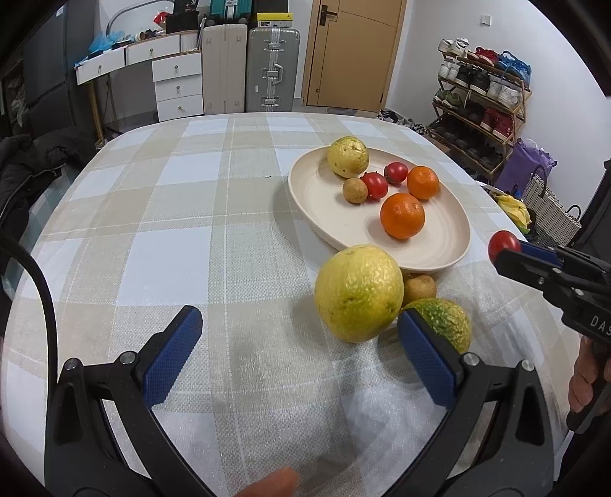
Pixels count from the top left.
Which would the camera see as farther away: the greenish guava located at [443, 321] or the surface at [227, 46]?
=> The surface at [227, 46].
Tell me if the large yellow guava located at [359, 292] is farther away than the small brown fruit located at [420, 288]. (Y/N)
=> N.
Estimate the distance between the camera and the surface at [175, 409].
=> About 9.5 cm.
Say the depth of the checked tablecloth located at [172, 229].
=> About 19.0 cm.
